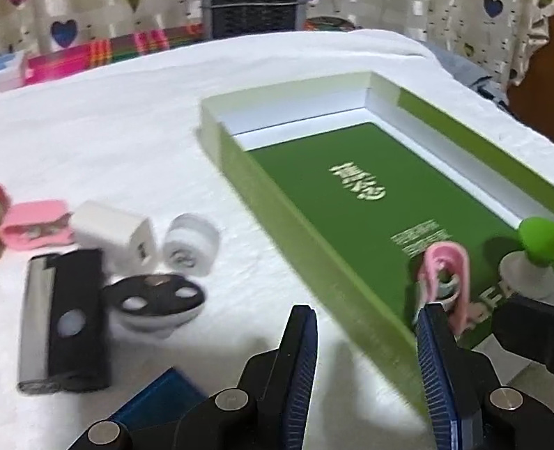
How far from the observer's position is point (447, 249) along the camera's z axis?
19.6 centimetres

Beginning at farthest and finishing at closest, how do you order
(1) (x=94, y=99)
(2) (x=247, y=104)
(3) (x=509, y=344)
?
(1) (x=94, y=99), (2) (x=247, y=104), (3) (x=509, y=344)

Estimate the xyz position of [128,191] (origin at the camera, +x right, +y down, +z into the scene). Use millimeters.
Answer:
(-94, -20, 259)

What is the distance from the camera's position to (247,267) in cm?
21.4

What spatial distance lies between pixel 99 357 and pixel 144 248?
63 millimetres

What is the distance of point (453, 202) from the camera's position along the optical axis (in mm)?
248

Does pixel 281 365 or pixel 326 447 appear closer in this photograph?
pixel 281 365

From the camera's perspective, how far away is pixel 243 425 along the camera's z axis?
0.251 ft

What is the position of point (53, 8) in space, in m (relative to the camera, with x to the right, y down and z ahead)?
(-0.373, -0.327, 0.551)

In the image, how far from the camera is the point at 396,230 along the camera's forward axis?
230 millimetres

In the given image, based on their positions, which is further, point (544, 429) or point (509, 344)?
point (509, 344)

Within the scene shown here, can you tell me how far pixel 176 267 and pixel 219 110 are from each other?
11.8 cm

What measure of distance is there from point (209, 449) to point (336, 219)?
0.180 m

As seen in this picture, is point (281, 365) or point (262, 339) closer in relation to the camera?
point (281, 365)

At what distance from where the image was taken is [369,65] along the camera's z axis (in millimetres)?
401

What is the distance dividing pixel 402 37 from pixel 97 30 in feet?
1.602

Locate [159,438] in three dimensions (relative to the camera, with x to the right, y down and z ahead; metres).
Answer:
(-0.025, 0.042, 0.077)

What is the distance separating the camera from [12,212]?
0.704ft

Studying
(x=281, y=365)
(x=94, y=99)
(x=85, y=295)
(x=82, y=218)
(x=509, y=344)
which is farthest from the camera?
(x=94, y=99)

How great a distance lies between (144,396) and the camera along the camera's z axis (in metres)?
0.146

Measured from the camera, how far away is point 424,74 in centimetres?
40.9

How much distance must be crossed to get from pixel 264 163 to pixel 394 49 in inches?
10.05

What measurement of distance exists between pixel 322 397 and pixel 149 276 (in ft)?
0.301
